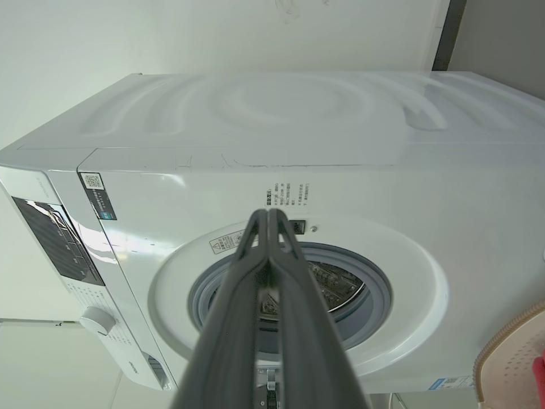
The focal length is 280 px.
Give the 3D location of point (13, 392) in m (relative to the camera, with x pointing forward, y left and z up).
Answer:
(1.131, 1.118, -0.812)

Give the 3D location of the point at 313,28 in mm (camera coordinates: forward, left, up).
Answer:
(752, -111, 477)

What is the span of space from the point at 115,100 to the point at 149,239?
11.47 inches

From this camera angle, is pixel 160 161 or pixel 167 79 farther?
pixel 167 79

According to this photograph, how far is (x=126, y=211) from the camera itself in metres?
0.330

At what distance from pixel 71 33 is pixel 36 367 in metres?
1.420

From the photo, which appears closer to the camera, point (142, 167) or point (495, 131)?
point (142, 167)

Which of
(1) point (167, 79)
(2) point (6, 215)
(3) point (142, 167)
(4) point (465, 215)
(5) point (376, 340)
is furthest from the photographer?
(2) point (6, 215)

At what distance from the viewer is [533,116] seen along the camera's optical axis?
0.441 m

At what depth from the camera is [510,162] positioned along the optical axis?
31.4cm

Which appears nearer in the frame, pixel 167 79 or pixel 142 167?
pixel 142 167

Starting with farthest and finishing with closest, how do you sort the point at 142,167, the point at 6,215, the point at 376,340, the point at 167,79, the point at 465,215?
the point at 6,215 > the point at 167,79 > the point at 376,340 > the point at 465,215 > the point at 142,167

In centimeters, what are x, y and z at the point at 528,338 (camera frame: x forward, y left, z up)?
(43.4, -40.2, -21.1)

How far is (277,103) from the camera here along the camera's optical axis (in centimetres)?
47.9

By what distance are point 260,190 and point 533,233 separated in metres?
0.367

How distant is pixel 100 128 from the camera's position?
381mm

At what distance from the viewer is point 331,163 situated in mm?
305

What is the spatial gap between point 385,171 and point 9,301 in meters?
1.935

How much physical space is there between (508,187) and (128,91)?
62.6cm

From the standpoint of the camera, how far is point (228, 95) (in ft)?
1.700

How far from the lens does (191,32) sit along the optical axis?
0.749 m

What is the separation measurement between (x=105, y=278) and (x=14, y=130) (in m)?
0.857

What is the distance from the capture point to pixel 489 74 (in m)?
0.657
